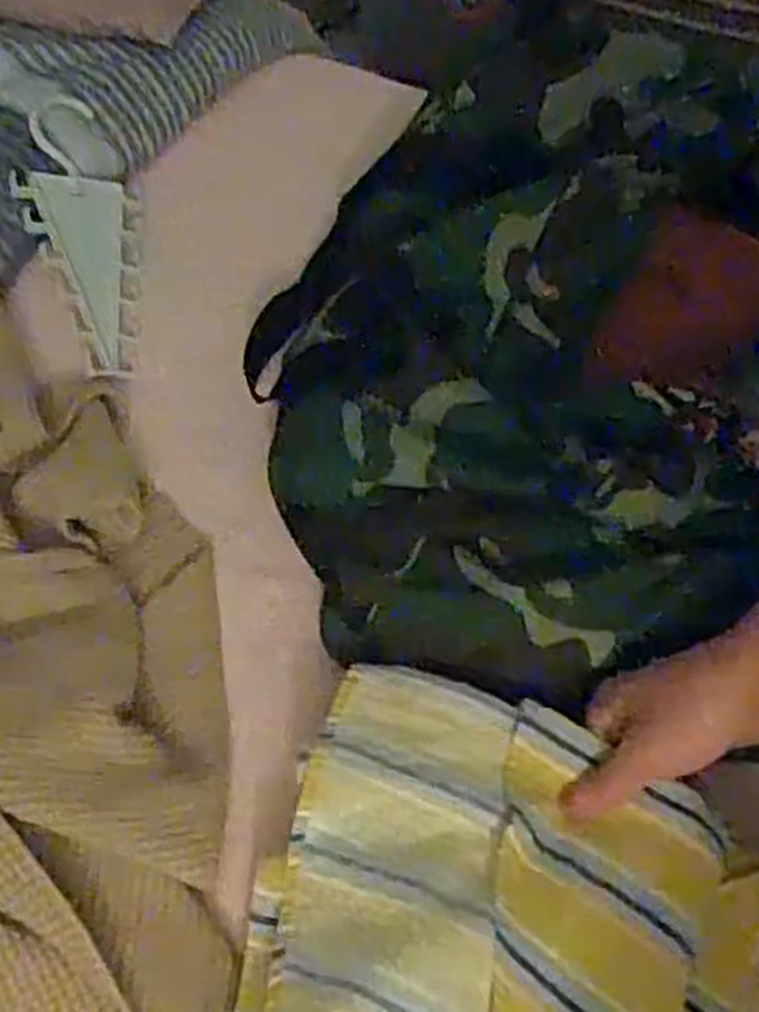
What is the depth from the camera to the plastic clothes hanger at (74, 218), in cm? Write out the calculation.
Opposite edges: (30, 109), (129, 367)
Actual size across the view ≈ 20.5 cm
Size in pixels = sqrt((129 - 30)^2 + (367 - 109)^2) = 276 px
Focal length ≈ 1010 px
Depth = focal length * actual size / size in pixels = 1010 * 20.5 / 276 = 75.0 cm
